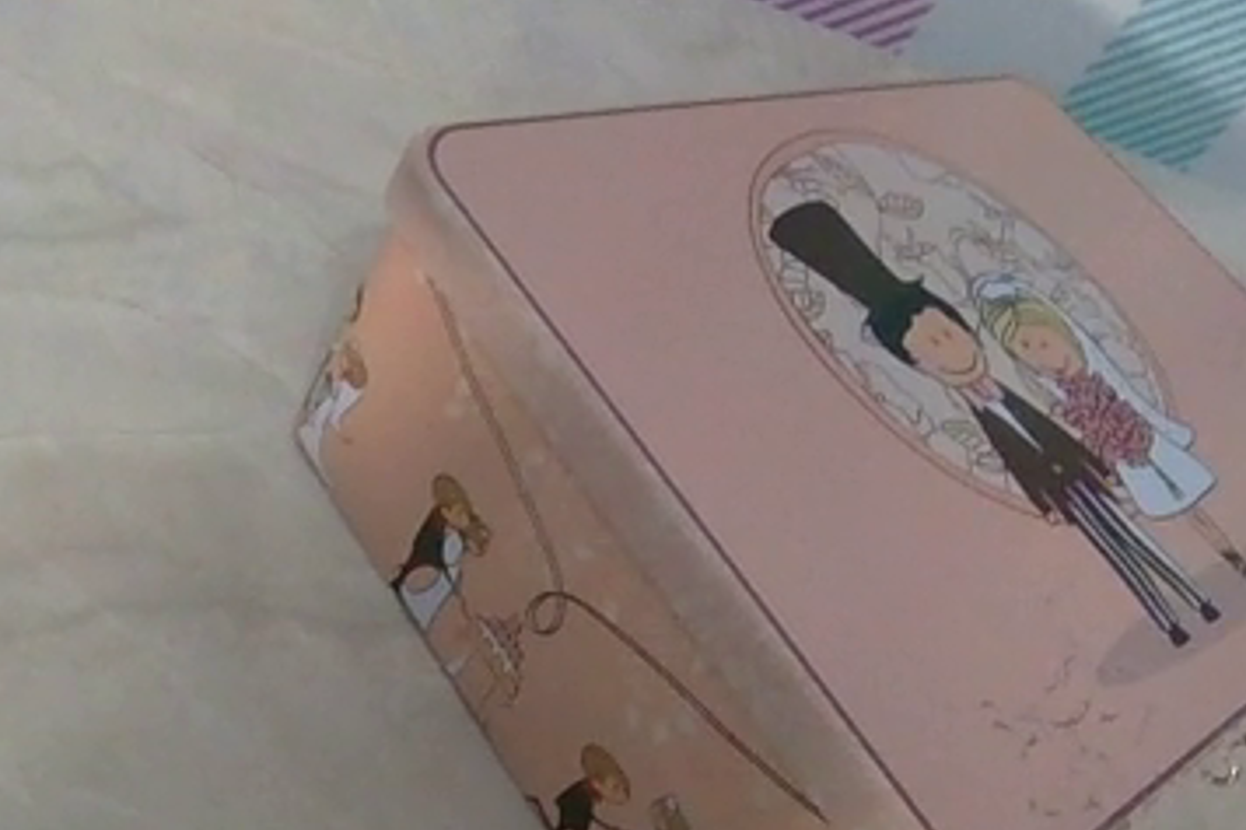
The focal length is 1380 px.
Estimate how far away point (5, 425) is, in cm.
29.1
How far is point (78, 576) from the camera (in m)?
0.28
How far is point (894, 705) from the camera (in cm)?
22.5
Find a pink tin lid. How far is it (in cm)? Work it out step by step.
Location: (932, 411)
Opposite edges: (688, 105), (1213, 738)
Size in the image = √((1213 − 688)² + (738 − 105)²) = 822 px
Real size ≈ 17.1 cm
Depth = focal length × real size / size in the image = 1380 × 17.1 / 822 = 28.7 cm
